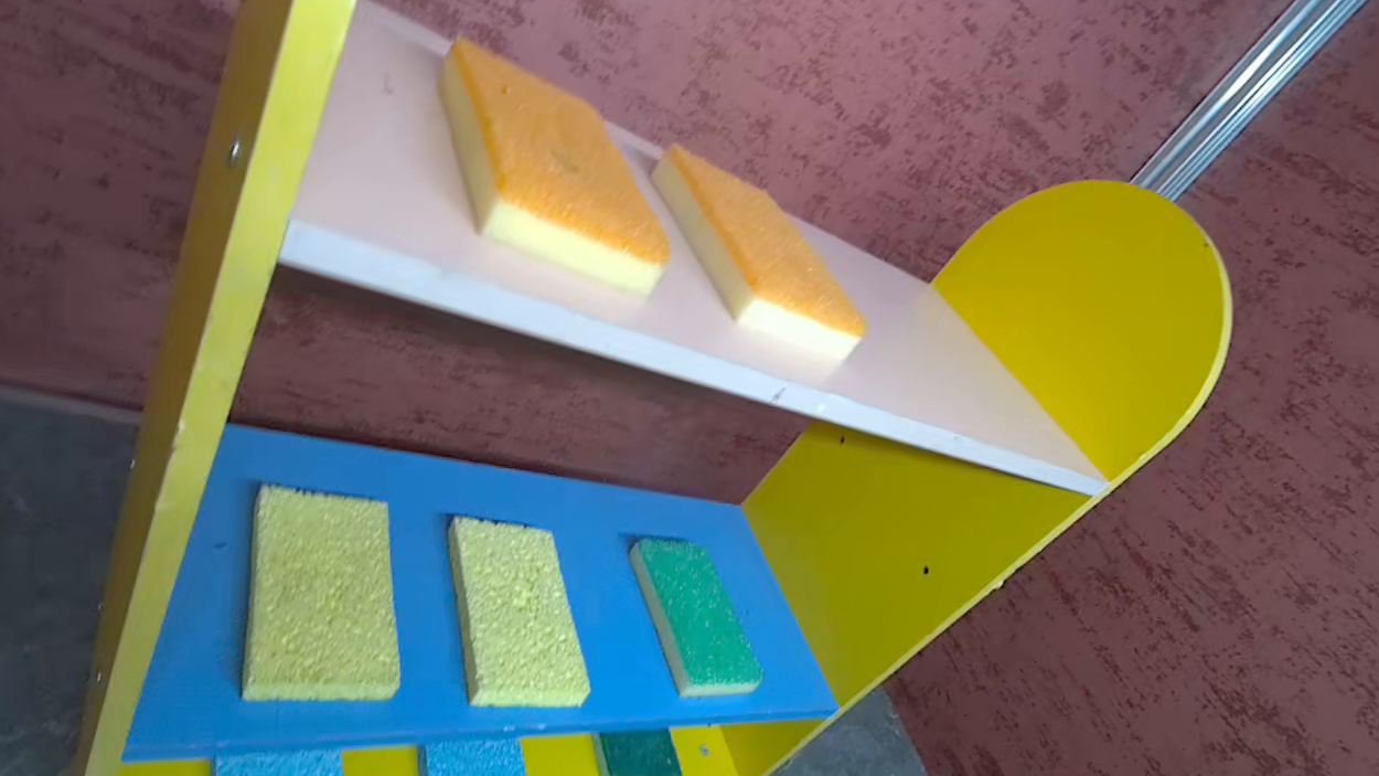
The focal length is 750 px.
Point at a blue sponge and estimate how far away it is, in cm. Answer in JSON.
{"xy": [470, 769], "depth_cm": 53.2}
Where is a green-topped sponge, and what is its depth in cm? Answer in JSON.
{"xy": [713, 659], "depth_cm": 53.5}
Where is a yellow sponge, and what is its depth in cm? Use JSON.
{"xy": [322, 636], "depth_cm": 39.6}
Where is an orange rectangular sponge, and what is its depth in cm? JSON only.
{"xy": [551, 181], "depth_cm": 25.0}
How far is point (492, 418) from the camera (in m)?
0.764
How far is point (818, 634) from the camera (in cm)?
63.3
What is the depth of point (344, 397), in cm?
69.2
